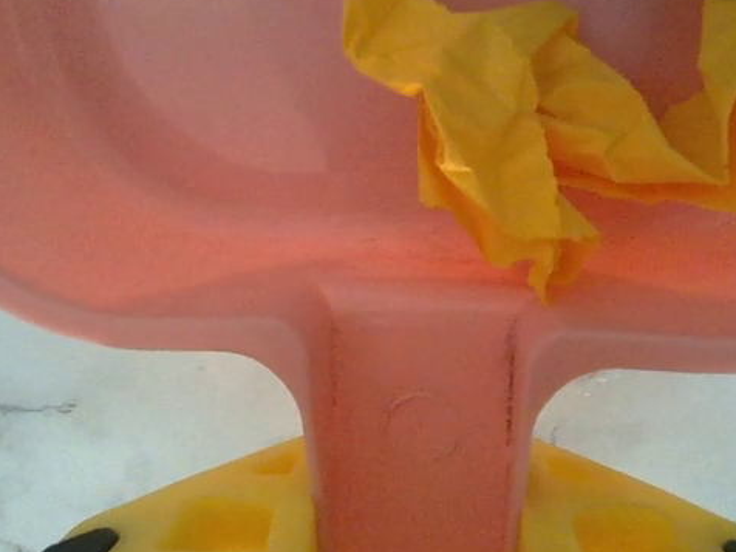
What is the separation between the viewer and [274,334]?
0.064m

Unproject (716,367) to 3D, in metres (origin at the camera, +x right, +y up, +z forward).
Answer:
(0.037, -0.010, 0.061)

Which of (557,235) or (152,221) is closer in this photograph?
(557,235)

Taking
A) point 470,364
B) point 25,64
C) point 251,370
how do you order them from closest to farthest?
point 470,364 → point 25,64 → point 251,370

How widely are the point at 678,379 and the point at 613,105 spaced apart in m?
0.053

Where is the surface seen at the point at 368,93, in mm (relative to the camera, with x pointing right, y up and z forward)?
(0, 27, 91)

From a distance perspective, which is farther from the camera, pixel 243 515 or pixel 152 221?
pixel 152 221

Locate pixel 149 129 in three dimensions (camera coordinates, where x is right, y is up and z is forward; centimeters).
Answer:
(-3.4, 2.3, 9.8)

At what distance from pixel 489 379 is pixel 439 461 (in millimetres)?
12

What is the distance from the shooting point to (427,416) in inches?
2.78

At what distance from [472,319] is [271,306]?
0.073 feet

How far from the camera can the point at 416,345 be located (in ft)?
0.225

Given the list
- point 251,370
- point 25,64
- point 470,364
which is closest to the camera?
point 470,364

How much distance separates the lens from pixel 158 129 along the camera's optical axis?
98 mm

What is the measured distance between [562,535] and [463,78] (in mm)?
54

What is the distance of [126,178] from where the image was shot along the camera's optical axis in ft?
0.318

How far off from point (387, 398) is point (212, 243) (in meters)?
0.040

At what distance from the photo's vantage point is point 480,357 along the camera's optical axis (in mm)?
68

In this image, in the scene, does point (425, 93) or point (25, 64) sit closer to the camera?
point (425, 93)

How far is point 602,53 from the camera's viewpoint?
85 mm

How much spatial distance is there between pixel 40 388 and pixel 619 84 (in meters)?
0.117

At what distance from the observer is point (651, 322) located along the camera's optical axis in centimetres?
6.5

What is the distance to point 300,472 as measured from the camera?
79 mm
